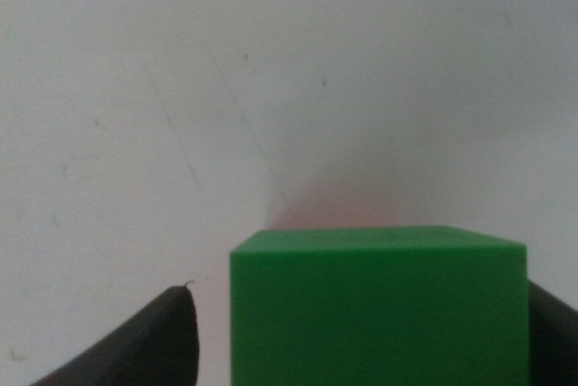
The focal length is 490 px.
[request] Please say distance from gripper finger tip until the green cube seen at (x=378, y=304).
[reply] roughly 0.031 meters
